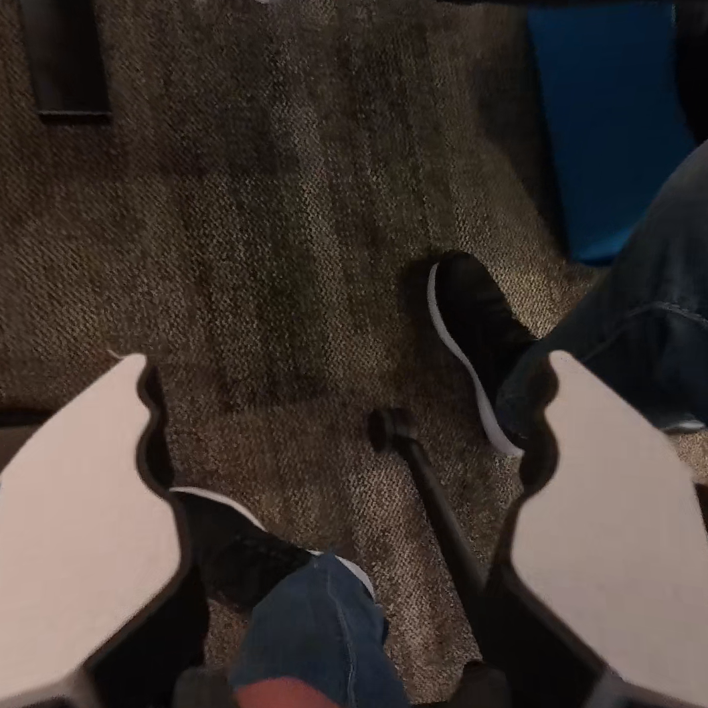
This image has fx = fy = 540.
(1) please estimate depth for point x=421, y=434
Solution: around 77.6 cm
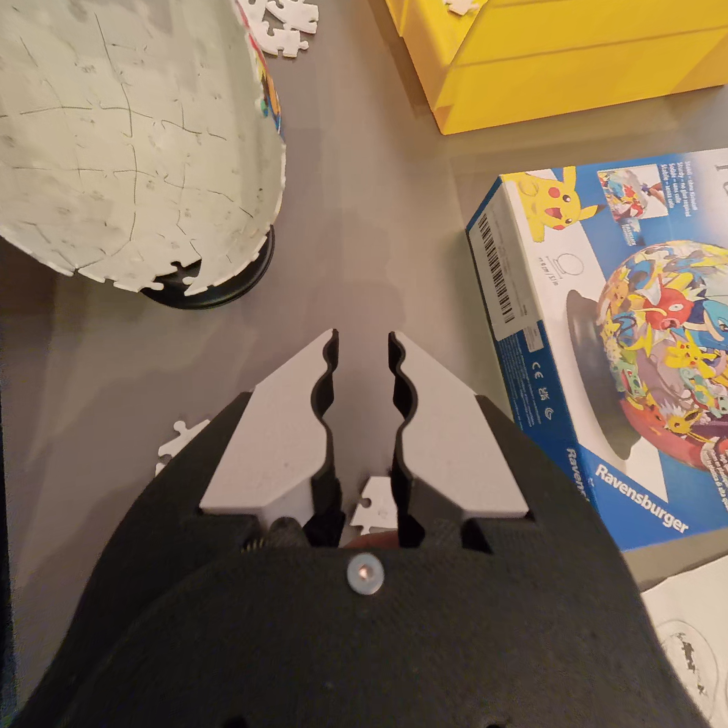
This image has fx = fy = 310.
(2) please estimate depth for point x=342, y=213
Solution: around 20.4 cm
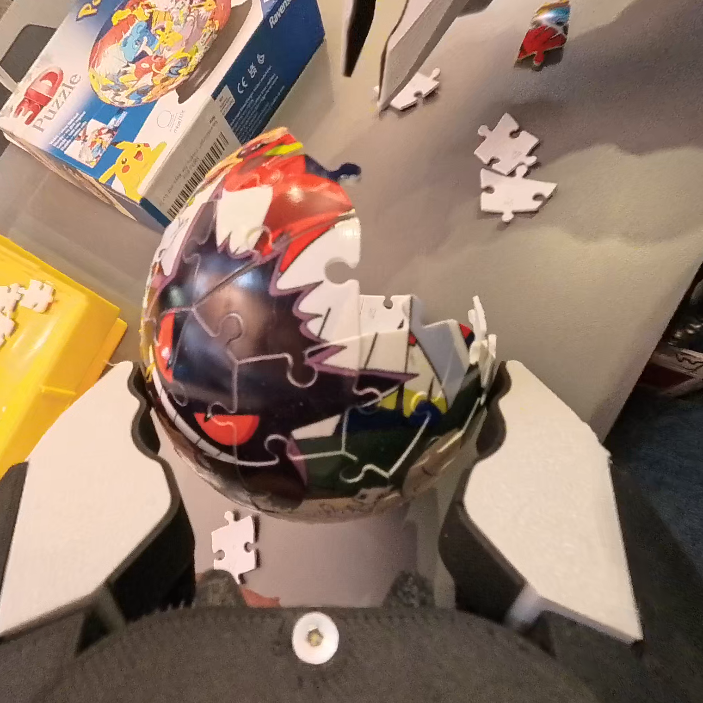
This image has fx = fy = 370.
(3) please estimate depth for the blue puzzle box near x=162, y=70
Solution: around 26.1 cm
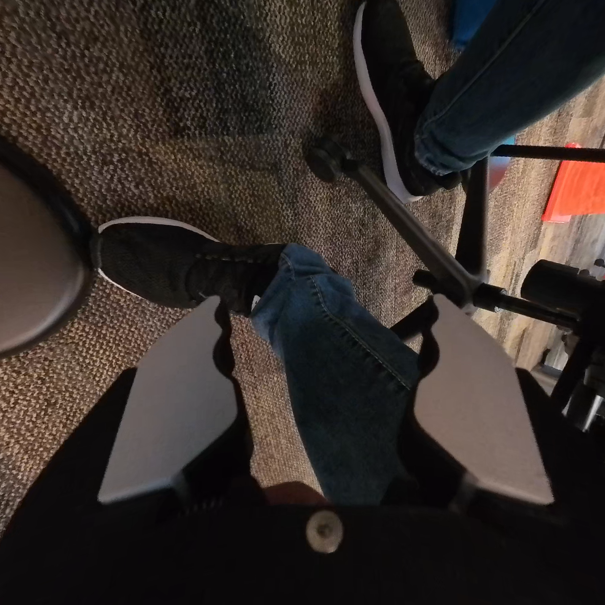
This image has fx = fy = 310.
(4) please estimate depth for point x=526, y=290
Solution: around 46.1 cm
